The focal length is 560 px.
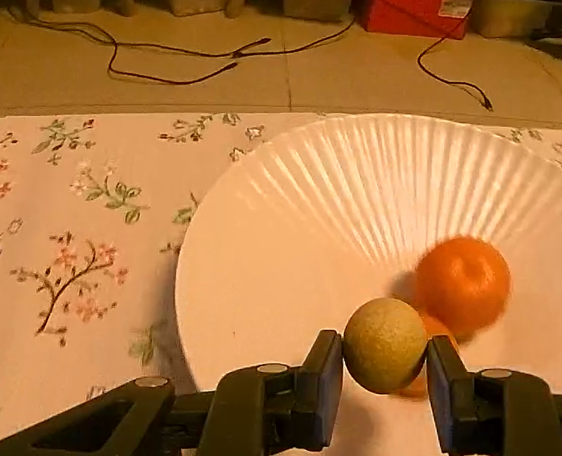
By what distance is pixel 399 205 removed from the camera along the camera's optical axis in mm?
260

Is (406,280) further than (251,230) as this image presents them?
Yes

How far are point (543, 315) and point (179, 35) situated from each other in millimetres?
952

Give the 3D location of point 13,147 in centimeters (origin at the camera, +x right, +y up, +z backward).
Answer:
(-15.5, 4.4, -29.2)

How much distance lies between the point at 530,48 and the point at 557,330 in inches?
43.89

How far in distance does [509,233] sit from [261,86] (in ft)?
2.425

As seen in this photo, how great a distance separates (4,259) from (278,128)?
167 mm

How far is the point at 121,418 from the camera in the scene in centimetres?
9.2

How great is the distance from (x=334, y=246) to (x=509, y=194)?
93 millimetres

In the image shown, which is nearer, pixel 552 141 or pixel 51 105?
pixel 552 141

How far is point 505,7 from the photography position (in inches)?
42.71

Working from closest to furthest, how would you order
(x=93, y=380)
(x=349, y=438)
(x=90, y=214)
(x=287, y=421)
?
(x=287, y=421), (x=349, y=438), (x=93, y=380), (x=90, y=214)

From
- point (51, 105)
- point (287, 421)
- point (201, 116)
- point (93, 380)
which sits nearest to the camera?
point (287, 421)

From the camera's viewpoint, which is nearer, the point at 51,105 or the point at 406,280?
the point at 406,280

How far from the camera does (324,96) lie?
3.049ft

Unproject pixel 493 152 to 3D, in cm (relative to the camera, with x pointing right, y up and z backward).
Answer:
(10.7, 3.8, -26.6)

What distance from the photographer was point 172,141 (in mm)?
303

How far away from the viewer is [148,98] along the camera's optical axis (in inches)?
34.99

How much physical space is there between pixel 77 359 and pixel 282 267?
9.4cm

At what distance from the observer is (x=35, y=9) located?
1.033m

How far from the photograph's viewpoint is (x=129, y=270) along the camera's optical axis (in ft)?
0.804

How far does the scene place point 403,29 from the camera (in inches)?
43.14

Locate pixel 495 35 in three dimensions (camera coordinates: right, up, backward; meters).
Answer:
(0.472, 0.441, -1.142)
